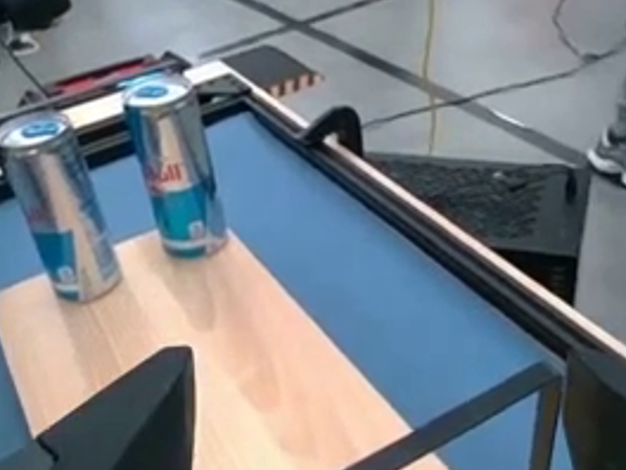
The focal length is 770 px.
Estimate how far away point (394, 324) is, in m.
0.59
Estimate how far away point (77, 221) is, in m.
0.55
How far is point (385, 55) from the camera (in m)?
3.20
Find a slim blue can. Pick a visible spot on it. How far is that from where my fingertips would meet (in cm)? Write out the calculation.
Where the fingertips would meet: at (399, 386), depth ≈ 10.9 cm
Slim blue can: at (164, 122), depth ≈ 54.4 cm
Ahead = object depth - fingertip depth = 54.4 - 10.9 = 43.5 cm
Right of the fingertips ≈ -12.4 cm
Down from the fingertips ≈ -11.2 cm
Total distance = √(ahead² + right² + down²) = √(43.5² + (-12.4)² + (-11.2)²) = 46.6 cm
